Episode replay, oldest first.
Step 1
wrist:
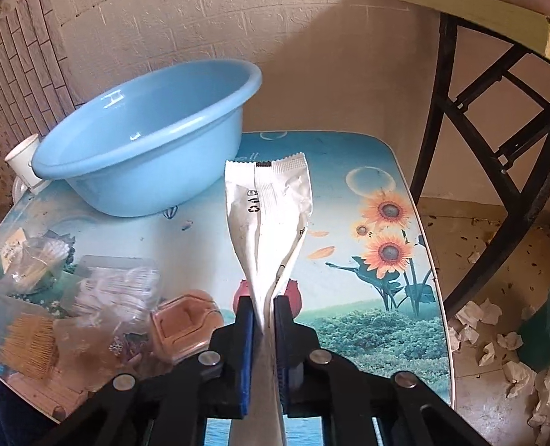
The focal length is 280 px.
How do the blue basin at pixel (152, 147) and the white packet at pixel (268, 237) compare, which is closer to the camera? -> the white packet
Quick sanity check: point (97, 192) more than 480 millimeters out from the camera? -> nope
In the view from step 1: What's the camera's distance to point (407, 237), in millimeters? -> approximately 211 millimeters
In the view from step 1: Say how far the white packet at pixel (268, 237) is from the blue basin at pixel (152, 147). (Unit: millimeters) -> approximately 101 millimeters
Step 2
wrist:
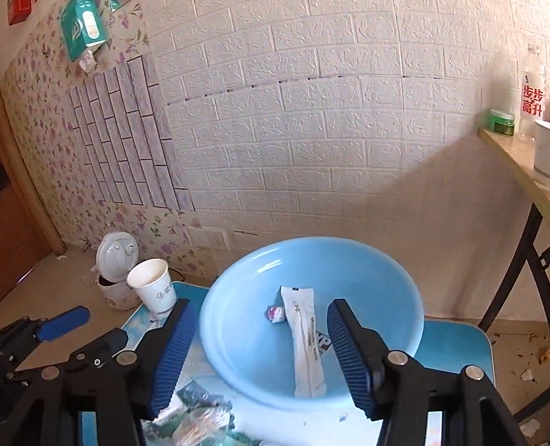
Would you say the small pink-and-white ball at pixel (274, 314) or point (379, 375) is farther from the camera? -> the small pink-and-white ball at pixel (274, 314)
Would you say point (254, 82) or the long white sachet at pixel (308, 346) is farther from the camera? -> point (254, 82)
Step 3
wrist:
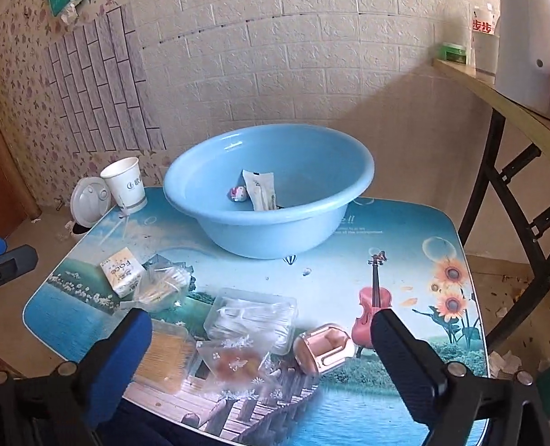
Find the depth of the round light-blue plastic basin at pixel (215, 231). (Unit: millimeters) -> approximately 300 millimeters
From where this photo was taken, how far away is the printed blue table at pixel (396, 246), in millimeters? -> approximately 332 millimeters
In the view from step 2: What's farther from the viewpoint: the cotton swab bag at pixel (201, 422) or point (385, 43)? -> point (385, 43)
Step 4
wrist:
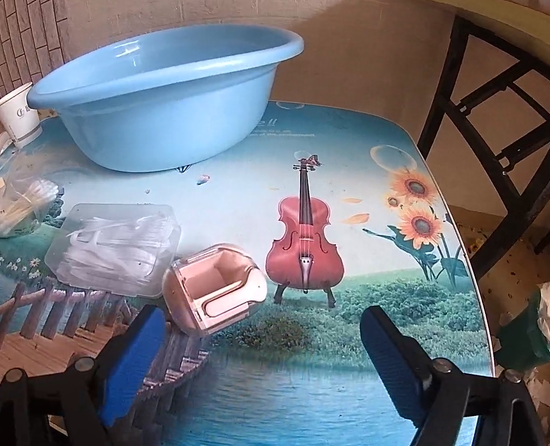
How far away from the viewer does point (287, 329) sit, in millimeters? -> approximately 136 millimeters
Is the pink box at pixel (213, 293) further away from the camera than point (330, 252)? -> nope
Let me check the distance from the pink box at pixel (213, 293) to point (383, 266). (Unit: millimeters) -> approximately 107 millimeters
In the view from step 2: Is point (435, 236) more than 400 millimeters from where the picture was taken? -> yep
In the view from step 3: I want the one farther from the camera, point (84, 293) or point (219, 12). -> point (219, 12)
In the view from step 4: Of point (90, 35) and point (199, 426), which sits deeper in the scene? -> point (90, 35)
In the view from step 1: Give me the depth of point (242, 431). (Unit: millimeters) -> approximately 84 millimeters
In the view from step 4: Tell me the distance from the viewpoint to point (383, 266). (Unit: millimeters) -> approximately 166 millimeters
